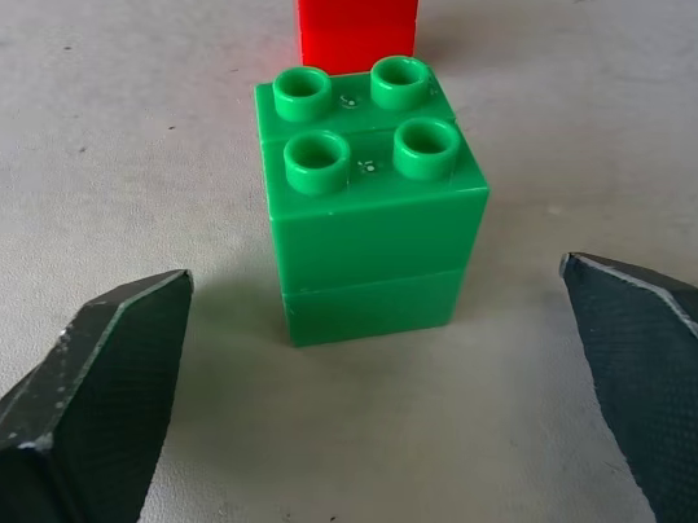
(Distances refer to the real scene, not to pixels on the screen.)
distance from pixel (x=207, y=260) to pixel (x=55, y=448) is roughly 2.3 inches
The straight-line distance between the green cube located at (x=369, y=201) and pixel (x=136, y=244) is 2.5 inches.
Relative to the camera, the green cube located at (x=369, y=201) sits at a depth of 2.8 inches.
The image puts pixel (x=136, y=244) at a depth of 4.4 inches.
The camera sees pixel (x=207, y=260) at a depth of 4.3 inches.
With pixel (x=55, y=448) set to zero depth, pixel (x=22, y=83) sits at 3.5 inches.
By my estimate, pixel (x=650, y=60) is 5.8 inches from the camera.
